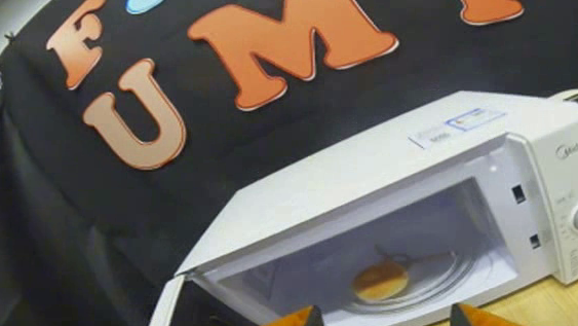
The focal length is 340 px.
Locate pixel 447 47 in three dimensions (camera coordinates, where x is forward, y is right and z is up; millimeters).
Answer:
(609, 309, 286)

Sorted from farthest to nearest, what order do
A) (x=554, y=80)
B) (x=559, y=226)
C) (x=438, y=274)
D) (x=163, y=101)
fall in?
(x=163, y=101) > (x=554, y=80) > (x=438, y=274) > (x=559, y=226)

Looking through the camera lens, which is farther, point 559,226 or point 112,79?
point 112,79

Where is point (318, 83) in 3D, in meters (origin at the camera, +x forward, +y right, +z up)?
(0.693, 0.056, 0.191)

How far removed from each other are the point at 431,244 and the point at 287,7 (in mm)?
597

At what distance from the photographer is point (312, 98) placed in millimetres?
707

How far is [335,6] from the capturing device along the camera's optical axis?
0.630 meters

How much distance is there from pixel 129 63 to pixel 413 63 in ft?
2.242

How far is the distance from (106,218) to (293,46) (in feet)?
2.613

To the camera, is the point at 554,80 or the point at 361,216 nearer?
the point at 361,216

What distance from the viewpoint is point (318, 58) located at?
675mm

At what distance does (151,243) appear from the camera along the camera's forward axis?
943 mm

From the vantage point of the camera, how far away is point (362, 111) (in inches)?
27.35

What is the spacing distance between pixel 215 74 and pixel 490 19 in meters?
0.613

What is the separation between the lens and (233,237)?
31.9cm

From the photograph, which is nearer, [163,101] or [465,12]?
[465,12]

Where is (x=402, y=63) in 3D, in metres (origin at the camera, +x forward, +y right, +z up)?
(0.641, 0.222, 0.242)

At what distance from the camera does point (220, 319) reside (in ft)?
0.931

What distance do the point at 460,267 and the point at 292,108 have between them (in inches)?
20.28

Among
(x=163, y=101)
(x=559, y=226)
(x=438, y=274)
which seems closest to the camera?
(x=559, y=226)

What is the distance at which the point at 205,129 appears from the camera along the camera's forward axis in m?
0.779

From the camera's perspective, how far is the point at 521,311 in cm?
25.2

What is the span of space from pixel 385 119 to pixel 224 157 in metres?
0.383
